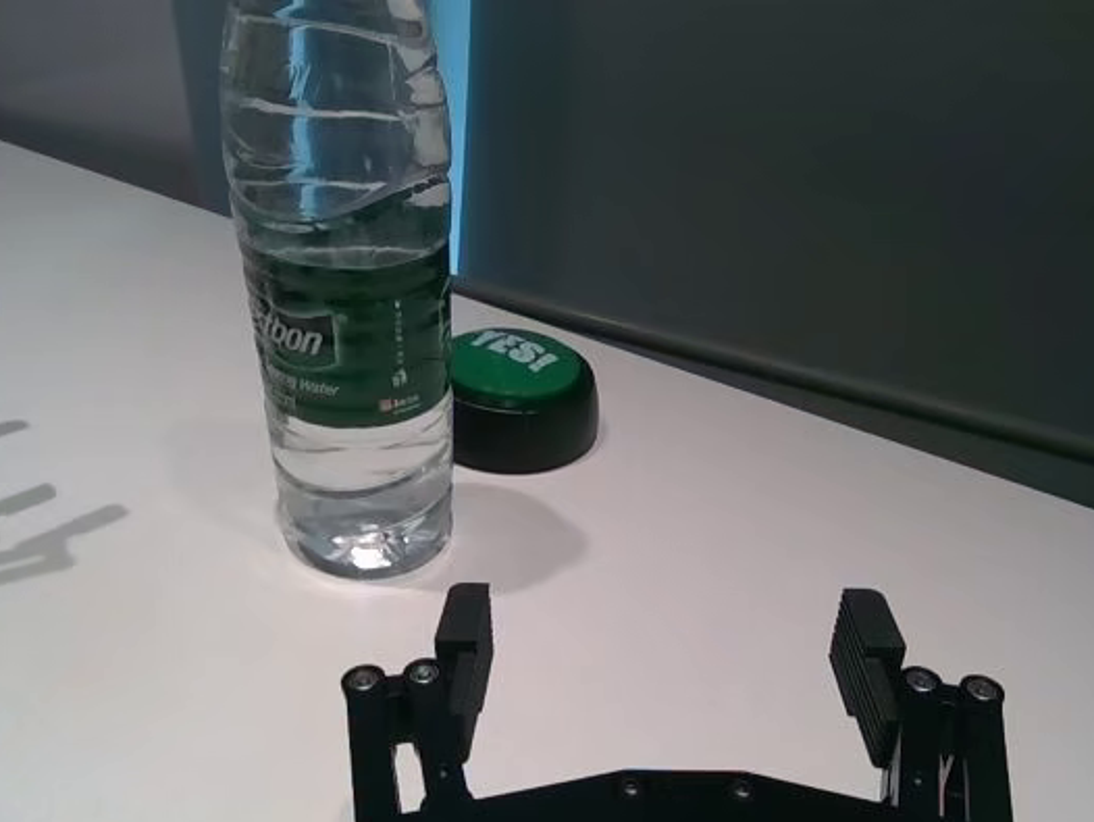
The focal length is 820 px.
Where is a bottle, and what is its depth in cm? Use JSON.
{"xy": [335, 105], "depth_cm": 21.3}
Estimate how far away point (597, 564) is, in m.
0.327
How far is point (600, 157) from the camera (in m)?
0.842
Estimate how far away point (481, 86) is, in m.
0.864
